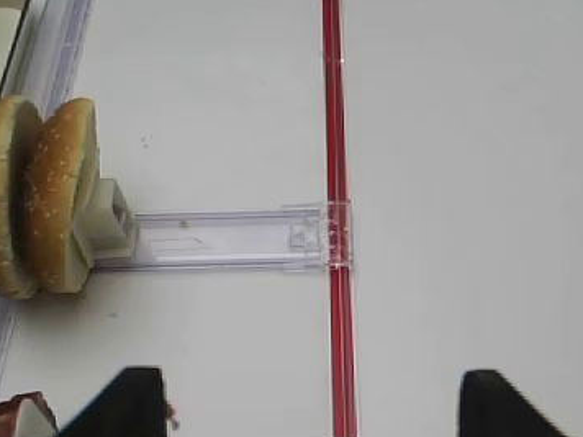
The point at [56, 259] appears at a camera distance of 347 mm.
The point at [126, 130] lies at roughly 461 mm from the camera.
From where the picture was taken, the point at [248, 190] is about 431 mm away.
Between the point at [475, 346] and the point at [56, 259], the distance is 192 mm.
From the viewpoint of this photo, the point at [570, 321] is 375 mm away.
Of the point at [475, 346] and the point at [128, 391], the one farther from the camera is the point at [475, 346].
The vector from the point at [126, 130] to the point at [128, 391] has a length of 368 mm.
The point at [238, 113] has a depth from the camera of 465 mm.
